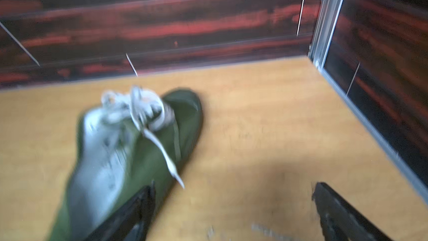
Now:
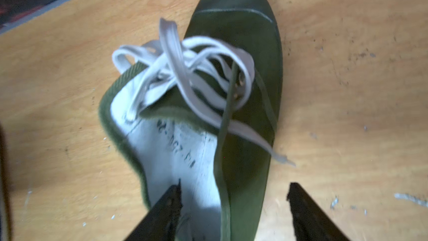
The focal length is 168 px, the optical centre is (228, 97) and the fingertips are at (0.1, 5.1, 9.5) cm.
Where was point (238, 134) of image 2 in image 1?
[150, 139]
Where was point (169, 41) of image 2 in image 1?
[136, 92]
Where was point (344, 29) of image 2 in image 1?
[239, 122]
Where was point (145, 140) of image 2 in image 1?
[93, 143]
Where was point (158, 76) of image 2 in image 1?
[123, 107]
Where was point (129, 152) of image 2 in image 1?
[81, 143]
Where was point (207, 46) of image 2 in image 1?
[152, 99]
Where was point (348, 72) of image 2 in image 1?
[237, 143]
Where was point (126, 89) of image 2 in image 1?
[100, 109]
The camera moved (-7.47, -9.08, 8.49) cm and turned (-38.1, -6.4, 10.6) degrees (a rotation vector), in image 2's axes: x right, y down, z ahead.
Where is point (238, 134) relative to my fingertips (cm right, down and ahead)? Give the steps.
Match in image 1: (150, 139)
Lens distortion: small
Corrected for the turn = (150, 139) rotated by (38.1, 6.4, -10.6) degrees = (168, 36)
Parallax in y = 36 - 134 = -98 px
Pixels from centre = 36 - 97 = -61 px
Depth = (focal length * move down - pixels from centre * move ahead) / parallax = (168 * (-9.08) - (-61) * 8.49) / (-98) = (-1525.44 - (-517.89)) / (-98) = -1007.55 / (-98) = 10.3 cm
Right of the camera: about 0.6 cm
Down from the camera: about 2.1 cm
Offset = (right, down, depth) - fingertips = (0.6, 2.1, 10.3) - (0.1, 5.1, 9.5) = (0.5, -3.0, 0.8) cm
Between the fingers? no
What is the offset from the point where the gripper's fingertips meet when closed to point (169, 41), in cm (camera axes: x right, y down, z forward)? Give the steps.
Match in image 1: (136, 92)
Lens distortion: small
Corrected for the turn = (136, 92) rotated by (38.1, 6.4, -10.6) degrees = (130, -16)
Parallax in y = -16 - 41 = -57 px
Pixels from centre = -16 - 97 = -113 px
Depth = (focal length * move down - pixels from centre * move ahead) / parallax = (168 * (-9.08) - (-113) * 8.49) / (-57) = (-1525.44 - (-959.37)) / (-57) = -566.07 / (-57) = 9.9 cm
Right of the camera: about -3.5 cm
Down from the camera: about -3.1 cm
Offset = (right, down, depth) - fingertips = (-3.5, -3.1, 9.9) - (0.1, 5.1, 9.5) = (-3.6, -8.2, 0.4) cm
Between the fingers? no
